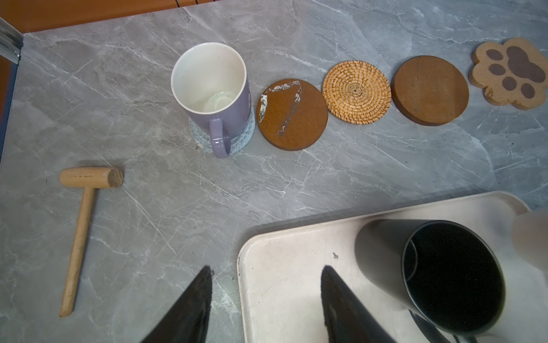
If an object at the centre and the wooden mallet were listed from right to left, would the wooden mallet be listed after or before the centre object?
After

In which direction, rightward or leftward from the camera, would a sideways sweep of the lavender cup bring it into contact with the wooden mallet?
Leftward

